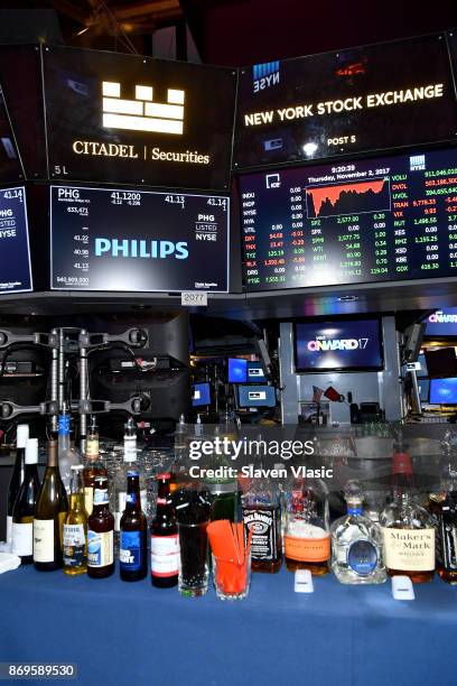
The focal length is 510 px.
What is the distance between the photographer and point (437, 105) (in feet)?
7.13

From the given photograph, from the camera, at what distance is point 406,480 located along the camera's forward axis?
1.56 metres

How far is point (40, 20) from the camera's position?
237 centimetres

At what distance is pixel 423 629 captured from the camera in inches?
47.0

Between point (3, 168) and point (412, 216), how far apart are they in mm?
1796

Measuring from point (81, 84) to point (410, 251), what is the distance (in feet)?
5.20

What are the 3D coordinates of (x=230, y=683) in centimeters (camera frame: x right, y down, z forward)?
(0, 81, 123)

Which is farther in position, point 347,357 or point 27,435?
point 347,357

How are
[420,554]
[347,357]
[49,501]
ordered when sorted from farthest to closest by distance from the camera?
[347,357] > [49,501] > [420,554]

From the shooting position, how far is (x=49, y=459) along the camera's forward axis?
1641mm

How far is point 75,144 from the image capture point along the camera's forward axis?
220cm

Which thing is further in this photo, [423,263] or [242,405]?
[242,405]

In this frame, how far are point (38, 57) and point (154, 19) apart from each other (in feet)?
9.51

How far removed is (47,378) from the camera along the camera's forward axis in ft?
7.75

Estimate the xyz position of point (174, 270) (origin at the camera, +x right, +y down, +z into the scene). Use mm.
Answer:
(-238, -317, 2256)

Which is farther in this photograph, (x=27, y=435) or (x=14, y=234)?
(x=14, y=234)

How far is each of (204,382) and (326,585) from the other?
6511 mm

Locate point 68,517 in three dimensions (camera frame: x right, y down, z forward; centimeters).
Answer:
(-49, 53, 157)

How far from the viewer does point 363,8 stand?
2988 millimetres

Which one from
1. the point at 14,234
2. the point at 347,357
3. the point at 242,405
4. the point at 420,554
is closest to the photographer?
the point at 420,554

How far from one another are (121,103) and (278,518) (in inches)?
71.1

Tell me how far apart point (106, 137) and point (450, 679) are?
87.1 inches

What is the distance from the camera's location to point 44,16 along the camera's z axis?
7.77 feet
